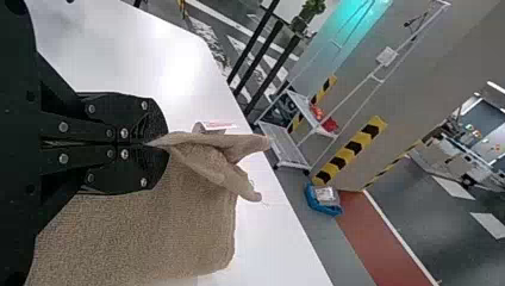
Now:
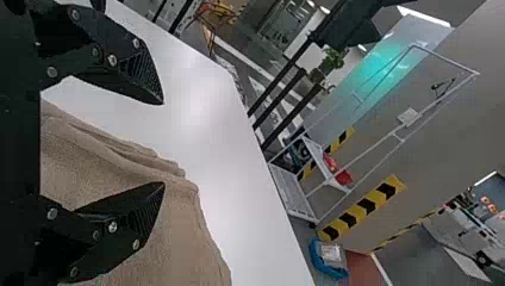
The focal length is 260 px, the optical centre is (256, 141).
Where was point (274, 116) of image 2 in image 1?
[258, 73]
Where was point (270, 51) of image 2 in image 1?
[248, 4]
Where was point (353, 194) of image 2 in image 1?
[340, 139]
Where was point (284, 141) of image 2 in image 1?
[270, 97]
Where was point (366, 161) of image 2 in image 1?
[350, 106]
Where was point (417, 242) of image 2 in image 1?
[406, 174]
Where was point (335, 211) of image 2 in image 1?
[325, 156]
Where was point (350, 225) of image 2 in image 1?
[340, 167]
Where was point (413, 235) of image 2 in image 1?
[401, 168]
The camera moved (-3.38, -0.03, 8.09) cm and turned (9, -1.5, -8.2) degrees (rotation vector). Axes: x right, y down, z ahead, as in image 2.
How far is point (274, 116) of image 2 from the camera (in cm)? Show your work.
In image 1: (258, 73)
Lens distortion: small
Corrected for the turn = (258, 73) rotated by (-9, 1.5, 8.2) degrees = (271, 116)
Shift in x = 271 - 274 = -3 px, too small to triangulate
Estimated depth ≈ 387.6 cm
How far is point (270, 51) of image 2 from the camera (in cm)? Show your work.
In image 1: (248, 4)
Lens distortion: small
Corrected for the turn = (248, 4) rotated by (-9, 1.5, 8.2) degrees = (271, 53)
Shift in y = 53 - 51 = 2 px, too small to triangulate
Estimated depth ≈ 705.3 cm
